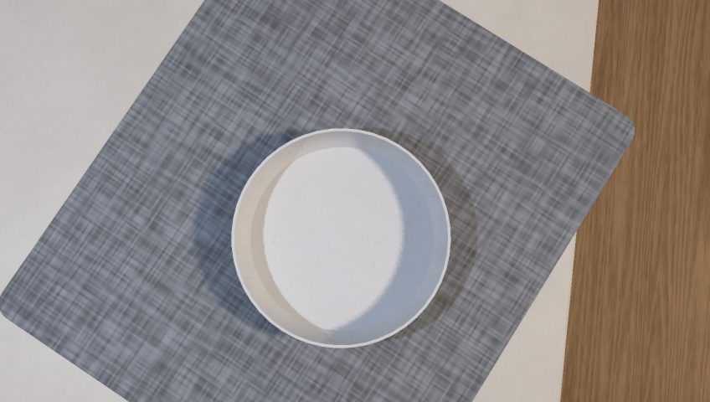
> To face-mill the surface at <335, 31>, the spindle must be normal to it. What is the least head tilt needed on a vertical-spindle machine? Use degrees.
0
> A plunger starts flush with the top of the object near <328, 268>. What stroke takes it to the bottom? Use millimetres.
27
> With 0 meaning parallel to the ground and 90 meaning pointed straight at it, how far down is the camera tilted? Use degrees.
85
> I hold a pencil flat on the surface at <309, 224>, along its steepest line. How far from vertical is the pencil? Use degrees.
90
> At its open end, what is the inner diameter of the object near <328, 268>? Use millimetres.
137
